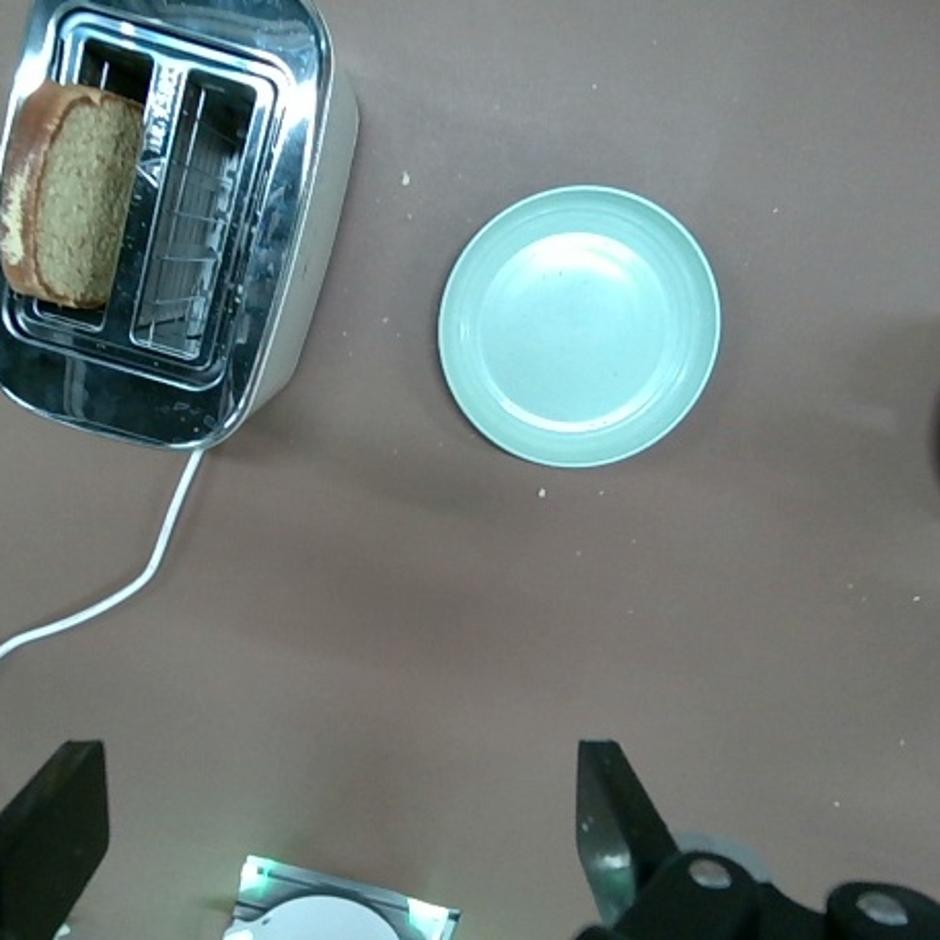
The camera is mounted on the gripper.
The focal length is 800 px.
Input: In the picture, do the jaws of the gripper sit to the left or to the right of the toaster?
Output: right
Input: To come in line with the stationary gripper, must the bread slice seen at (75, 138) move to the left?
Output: no
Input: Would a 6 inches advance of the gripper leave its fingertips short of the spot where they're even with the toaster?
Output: yes
